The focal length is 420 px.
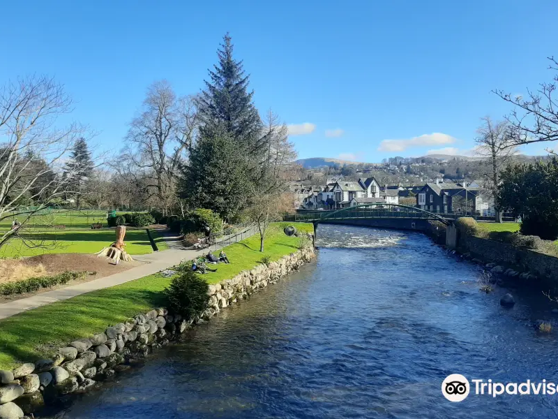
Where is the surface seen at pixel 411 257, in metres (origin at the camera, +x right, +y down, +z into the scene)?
(12.12, 4.36, 37.97)

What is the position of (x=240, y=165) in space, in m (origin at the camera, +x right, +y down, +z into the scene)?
(-3.47, -4.05, 38.21)

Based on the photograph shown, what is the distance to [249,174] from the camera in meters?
40.9

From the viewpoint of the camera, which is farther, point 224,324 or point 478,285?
point 478,285

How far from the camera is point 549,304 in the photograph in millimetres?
20263

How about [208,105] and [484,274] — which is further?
[208,105]

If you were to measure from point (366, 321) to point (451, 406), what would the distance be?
717 cm

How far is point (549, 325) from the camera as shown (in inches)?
640

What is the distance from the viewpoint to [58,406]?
10315 millimetres

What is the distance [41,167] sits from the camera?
13.3m

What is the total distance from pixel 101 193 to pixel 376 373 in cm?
1070

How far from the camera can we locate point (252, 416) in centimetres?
1017

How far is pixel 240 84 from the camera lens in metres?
48.4

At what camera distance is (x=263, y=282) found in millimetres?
25499

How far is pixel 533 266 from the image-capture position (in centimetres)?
2647

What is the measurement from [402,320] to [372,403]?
25.2ft

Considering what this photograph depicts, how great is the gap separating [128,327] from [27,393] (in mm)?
4246

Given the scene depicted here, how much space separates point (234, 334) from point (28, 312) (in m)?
7.11

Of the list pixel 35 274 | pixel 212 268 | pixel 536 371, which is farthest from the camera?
pixel 212 268

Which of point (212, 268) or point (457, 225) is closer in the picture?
point (212, 268)

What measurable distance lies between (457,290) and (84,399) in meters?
20.4

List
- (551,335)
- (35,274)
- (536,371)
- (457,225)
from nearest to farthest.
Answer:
(536,371) → (551,335) → (35,274) → (457,225)

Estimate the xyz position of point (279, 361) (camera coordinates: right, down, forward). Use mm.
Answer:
(11, 4908, 13517)
